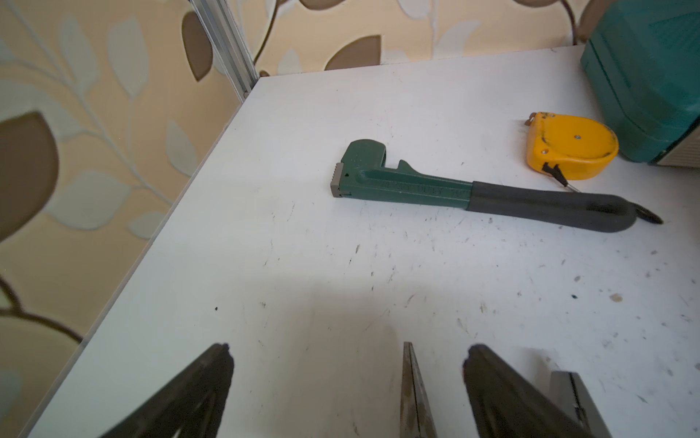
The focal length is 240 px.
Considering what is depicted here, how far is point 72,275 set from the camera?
0.218 metres

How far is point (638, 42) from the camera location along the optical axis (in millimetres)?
210

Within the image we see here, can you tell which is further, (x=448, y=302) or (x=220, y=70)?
(x=220, y=70)

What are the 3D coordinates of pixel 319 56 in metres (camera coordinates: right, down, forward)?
(-0.049, -0.250, 0.404)

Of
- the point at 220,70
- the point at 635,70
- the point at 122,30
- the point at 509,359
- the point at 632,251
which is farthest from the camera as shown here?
the point at 220,70

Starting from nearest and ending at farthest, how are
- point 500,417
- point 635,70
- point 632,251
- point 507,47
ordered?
point 500,417
point 632,251
point 635,70
point 507,47

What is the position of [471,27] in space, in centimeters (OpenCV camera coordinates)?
(17.3, -25.2, 34.5)

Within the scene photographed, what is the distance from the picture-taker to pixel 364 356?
15.7 centimetres

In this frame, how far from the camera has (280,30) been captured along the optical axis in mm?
389

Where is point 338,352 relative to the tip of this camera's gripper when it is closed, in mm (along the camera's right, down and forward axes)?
(-7, 33, 65)

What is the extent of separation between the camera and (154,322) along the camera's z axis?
0.195 m

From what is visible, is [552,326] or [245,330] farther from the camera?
[245,330]

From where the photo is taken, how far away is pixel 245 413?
14.9 cm

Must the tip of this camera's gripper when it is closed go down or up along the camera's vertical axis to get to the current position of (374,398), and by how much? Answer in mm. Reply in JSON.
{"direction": "down", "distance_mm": 50}

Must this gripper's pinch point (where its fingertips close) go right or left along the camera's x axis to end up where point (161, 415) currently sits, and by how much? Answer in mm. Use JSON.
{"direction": "left", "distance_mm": 48}

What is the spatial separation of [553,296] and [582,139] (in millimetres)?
130

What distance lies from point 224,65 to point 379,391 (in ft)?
1.591

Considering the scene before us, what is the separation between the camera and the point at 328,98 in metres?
0.341

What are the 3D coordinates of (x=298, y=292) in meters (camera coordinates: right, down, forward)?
(-0.039, 0.054, 0.188)

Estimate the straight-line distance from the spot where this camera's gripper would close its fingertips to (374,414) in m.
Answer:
0.072

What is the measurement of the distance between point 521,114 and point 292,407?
32.3cm

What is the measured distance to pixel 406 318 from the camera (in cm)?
16.6

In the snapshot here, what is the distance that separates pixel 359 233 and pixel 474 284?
93 mm

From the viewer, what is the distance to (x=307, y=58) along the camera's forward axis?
411 millimetres

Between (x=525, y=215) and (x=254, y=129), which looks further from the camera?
(x=254, y=129)

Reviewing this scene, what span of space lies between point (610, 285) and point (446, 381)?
122mm

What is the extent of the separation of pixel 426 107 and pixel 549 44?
22.4cm
